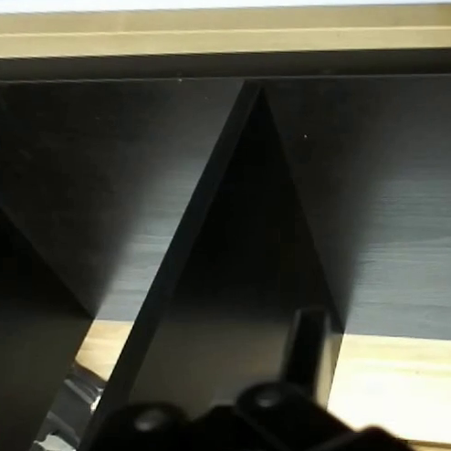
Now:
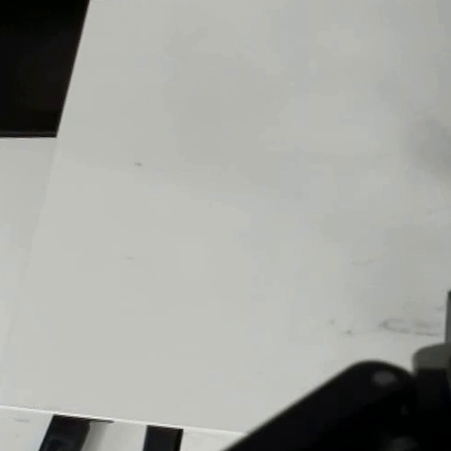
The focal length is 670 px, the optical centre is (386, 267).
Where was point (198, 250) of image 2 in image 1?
out of view
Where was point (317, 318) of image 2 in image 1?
out of view
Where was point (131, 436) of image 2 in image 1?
out of view
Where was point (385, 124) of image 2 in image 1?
out of view
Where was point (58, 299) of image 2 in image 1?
out of view
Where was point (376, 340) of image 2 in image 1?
out of view
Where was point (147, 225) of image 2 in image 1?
out of view
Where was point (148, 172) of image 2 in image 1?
out of view
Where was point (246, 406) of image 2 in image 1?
out of view
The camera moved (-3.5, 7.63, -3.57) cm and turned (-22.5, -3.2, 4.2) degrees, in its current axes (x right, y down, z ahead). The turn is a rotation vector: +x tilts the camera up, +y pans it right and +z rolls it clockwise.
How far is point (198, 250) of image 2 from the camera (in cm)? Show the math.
Same point in image 1: out of view, so can't triangulate
Depth ~ 22.5 cm
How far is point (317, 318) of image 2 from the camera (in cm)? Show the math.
Same point in image 1: out of view, so can't triangulate
Depth ~ 21.2 cm
